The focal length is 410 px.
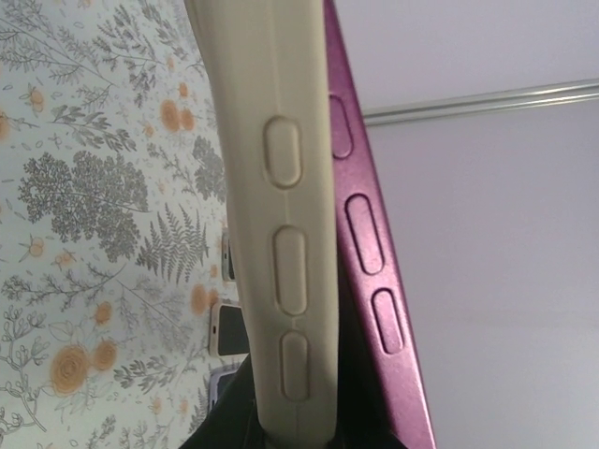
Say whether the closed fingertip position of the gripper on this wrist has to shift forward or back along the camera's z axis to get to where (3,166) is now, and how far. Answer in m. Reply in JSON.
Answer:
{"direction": "forward", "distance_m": 0.189}

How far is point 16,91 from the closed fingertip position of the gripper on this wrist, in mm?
323

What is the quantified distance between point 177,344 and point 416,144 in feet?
2.00

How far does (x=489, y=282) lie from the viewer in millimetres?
762

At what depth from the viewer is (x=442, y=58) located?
0.68 meters

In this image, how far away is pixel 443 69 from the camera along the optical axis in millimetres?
711

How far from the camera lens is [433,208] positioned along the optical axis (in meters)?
0.81

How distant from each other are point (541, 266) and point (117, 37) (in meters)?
0.76

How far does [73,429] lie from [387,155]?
713mm

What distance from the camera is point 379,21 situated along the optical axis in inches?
22.91

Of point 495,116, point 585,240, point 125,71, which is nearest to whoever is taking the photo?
point 125,71

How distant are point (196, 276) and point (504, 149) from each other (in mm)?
629

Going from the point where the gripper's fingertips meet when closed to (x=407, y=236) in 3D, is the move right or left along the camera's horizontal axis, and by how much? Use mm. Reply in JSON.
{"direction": "right", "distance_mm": 216}

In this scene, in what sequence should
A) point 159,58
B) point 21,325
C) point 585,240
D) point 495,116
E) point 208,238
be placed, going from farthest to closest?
point 495,116
point 585,240
point 208,238
point 159,58
point 21,325

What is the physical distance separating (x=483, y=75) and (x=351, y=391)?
794 millimetres

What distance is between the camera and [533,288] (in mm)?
741

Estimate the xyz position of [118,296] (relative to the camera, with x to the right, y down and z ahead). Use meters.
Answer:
(-0.177, 0.071, 0.389)

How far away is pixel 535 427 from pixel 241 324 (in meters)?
0.54

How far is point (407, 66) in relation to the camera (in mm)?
699

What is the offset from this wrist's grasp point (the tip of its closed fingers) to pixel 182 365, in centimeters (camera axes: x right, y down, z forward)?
(-14.2, 13.8, 39.5)

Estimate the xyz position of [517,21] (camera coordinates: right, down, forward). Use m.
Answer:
(0.315, -0.295, 0.591)

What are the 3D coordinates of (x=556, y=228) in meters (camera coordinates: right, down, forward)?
(0.466, 0.008, 0.745)

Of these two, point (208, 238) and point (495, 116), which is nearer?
point (208, 238)

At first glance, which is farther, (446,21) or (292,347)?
(446,21)

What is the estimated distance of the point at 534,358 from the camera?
72.4 cm

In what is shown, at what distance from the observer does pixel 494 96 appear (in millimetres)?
790

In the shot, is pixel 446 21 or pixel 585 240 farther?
pixel 585 240
